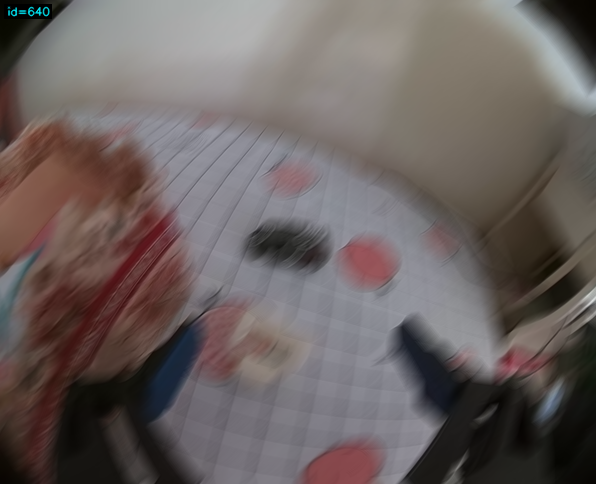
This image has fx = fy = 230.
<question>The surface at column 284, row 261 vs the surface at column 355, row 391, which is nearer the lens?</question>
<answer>The surface at column 355, row 391.</answer>
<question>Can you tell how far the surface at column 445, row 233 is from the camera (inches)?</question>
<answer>Around 13.8 inches.</answer>
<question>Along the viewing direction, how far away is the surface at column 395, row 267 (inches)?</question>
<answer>Around 10.7 inches.</answer>
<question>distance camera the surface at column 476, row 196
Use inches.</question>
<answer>Around 15.3 inches.</answer>
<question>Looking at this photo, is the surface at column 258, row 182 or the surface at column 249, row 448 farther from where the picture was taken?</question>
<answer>The surface at column 258, row 182.</answer>
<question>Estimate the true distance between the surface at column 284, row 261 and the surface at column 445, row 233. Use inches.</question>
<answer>Around 12.2 inches.</answer>
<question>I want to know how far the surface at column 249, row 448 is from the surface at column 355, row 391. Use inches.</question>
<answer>Around 4.3 inches.</answer>
